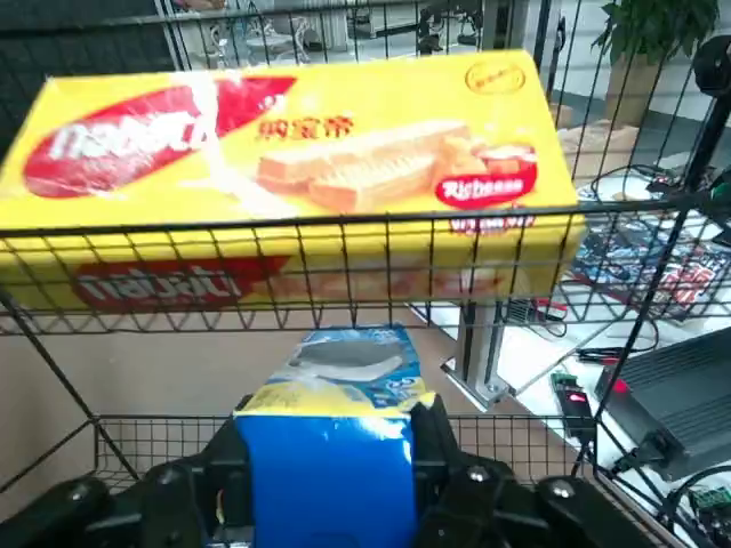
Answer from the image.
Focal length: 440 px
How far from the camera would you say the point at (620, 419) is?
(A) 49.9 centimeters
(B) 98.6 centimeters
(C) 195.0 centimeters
(A)
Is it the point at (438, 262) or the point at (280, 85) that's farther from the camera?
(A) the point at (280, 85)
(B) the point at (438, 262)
(A)
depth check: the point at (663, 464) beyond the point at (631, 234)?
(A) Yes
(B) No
(B)
